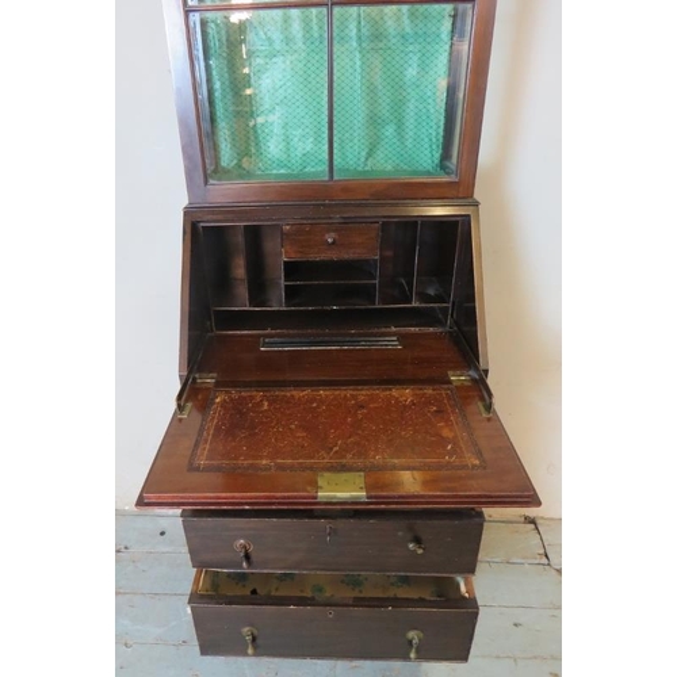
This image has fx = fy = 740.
Quick one: the brass plate at (x=341, y=486) or the leather writing surface at (x=335, y=431), which is bigger?
leather writing surface
How long is the drawer front at (x=337, y=543), in m? Digits only.
0.5
What depth would a depth sensor at the camera report for the brass plate at (x=341, y=486), in m? Digits only.
1.2
What's the distance between the drawer front at (x=337, y=543) and the leather writing surface at (x=335, y=431), in m? Digits only.
0.2
What's the camera's distance to the drawer front at (x=337, y=543), in m? Digits only.
1.3
